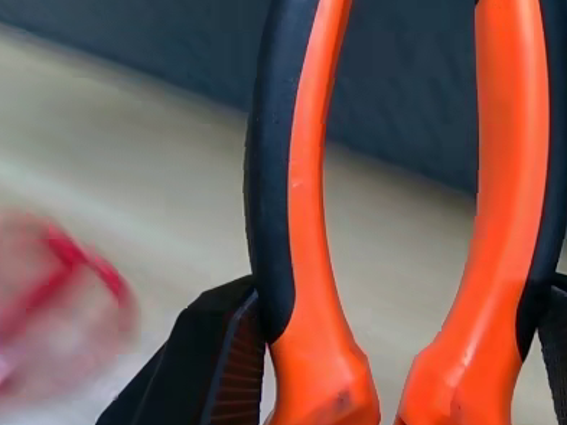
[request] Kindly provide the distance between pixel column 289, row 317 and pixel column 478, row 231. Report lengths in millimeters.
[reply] 33
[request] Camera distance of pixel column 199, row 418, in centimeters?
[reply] 6.3
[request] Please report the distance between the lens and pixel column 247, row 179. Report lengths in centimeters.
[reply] 9.1
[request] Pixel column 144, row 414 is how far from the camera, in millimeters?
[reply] 65
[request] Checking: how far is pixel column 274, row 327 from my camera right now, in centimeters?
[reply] 8.4
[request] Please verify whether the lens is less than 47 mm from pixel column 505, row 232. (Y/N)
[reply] N
